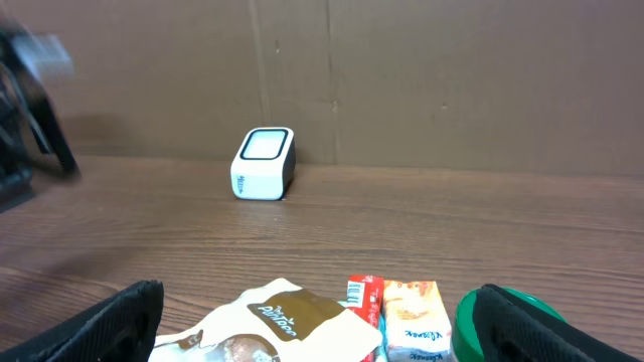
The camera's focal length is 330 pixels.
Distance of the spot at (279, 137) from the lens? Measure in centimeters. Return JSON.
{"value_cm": 57.1}

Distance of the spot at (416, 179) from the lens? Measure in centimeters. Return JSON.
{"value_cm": 57.1}

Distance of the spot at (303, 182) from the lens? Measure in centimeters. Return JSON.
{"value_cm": 59.3}

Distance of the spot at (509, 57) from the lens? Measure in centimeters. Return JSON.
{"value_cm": 49.7}

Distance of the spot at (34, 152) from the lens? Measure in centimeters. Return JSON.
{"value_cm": 26.1}

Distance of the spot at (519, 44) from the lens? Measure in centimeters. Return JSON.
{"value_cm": 48.6}

